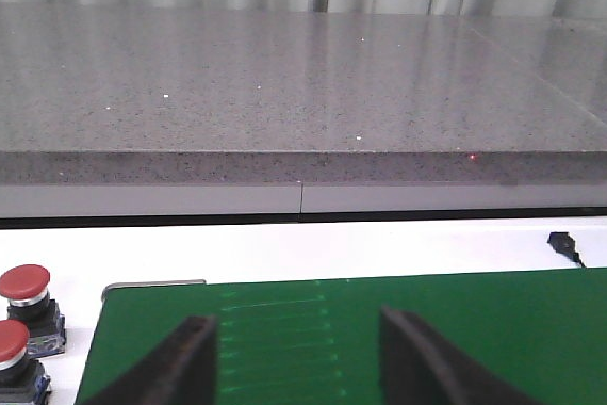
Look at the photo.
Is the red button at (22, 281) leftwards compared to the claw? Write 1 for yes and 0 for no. 1
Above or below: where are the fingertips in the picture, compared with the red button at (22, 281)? below
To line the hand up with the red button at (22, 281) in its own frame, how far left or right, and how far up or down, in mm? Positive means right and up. (-207, -111)
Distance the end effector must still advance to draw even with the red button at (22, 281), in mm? 274
